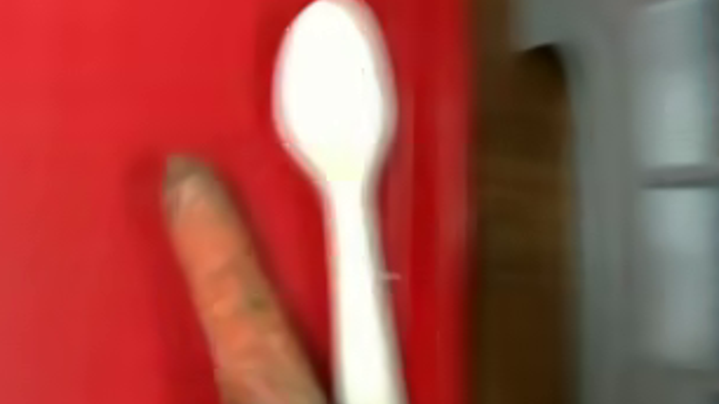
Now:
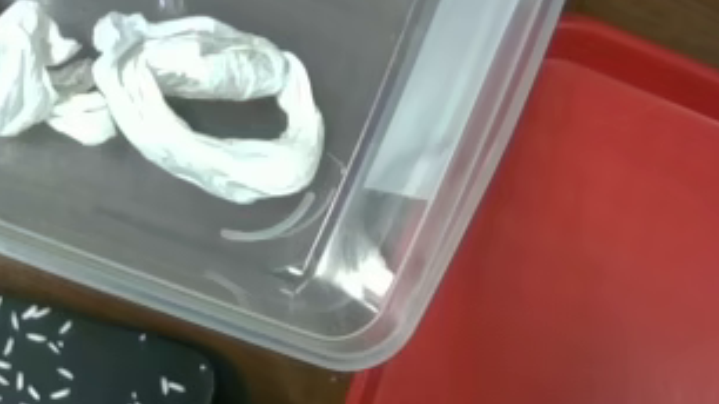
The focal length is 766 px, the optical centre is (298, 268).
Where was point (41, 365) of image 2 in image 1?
out of view
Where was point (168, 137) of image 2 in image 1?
out of view
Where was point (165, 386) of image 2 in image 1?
out of view
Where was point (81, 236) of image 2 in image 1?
out of view
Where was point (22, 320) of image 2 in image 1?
out of view
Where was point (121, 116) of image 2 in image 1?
out of view
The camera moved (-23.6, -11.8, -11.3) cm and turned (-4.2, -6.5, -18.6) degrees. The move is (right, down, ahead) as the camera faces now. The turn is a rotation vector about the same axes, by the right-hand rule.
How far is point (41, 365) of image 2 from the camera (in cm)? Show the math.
In image 1: out of view, so can't triangulate
Depth by eye ≈ 28.7 cm
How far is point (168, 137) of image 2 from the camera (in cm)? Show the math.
In image 1: out of view, so can't triangulate
Depth by eye ≈ 25.7 cm
